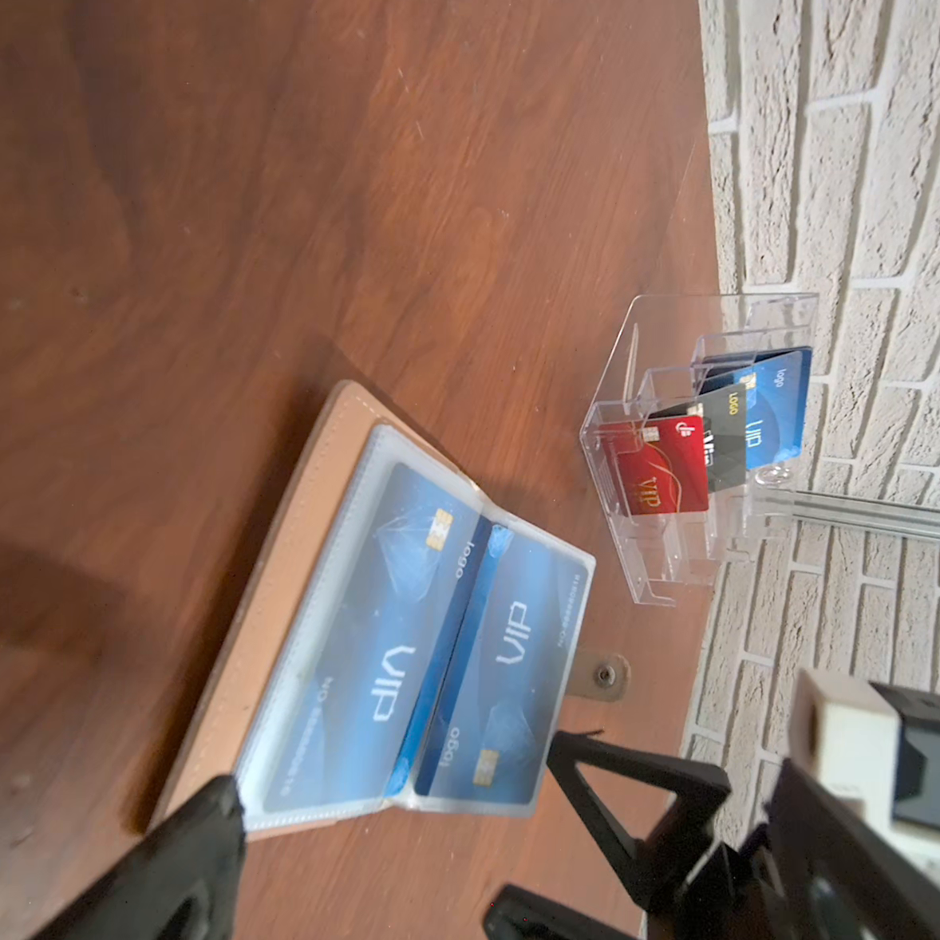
Question: Check this for me: is the red VIP card at <663, 474> narrower than 10 cm? Answer yes or no.
Answer: yes

Question: which direction does the blue VIP card at <397, 614> need to be dragged to reach the black VIP card at <722, 407>, right or left?
Answer: right

Question: Horizontal direction for moving the red VIP card at <663, 474> to the blue VIP card at <397, 614>? (left/right)
Answer: left

Question: The red VIP card at <663, 474> is fixed. To meet it, should the blue VIP card at <397, 614> go farther from the camera or closer to the camera? Reply with one of those two words.
Answer: farther

Question: To reach the blue VIP card at <397, 614> in this image, which way should the black VIP card at <722, 407> go vertically?
Answer: down

Question: What is the depth of the black VIP card at <722, 407> relative to the blue VIP card at <397, 614>, as seen from the camera: farther or closer?
Answer: farther

